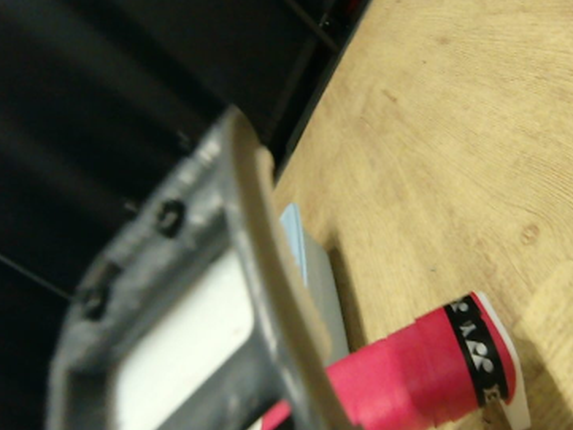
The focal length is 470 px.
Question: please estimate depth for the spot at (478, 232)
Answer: 8.5 in

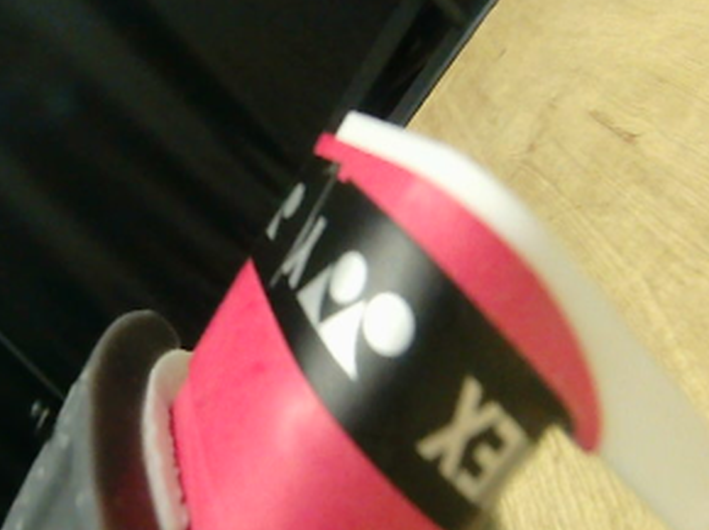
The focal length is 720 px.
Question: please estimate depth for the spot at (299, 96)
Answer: 22.8 in

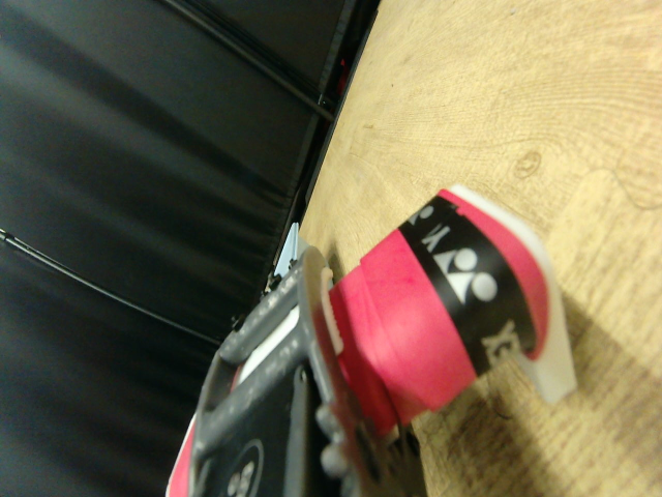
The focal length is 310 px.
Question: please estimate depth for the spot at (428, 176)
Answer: 6.0 in

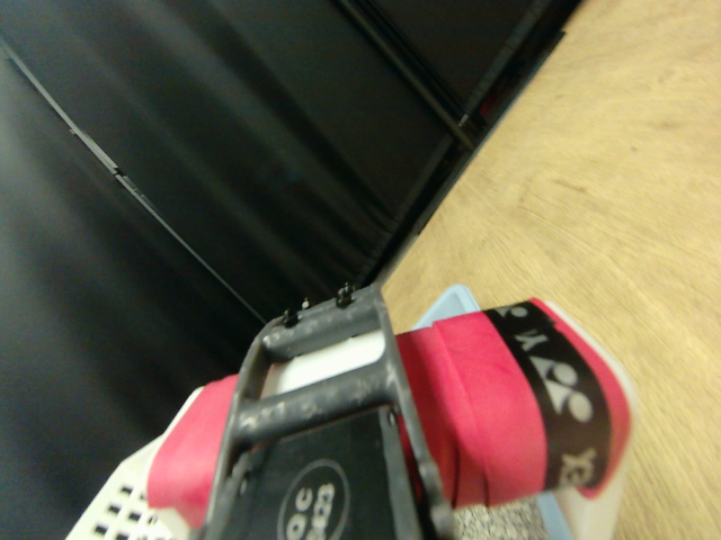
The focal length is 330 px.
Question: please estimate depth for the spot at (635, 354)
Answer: 5.8 in

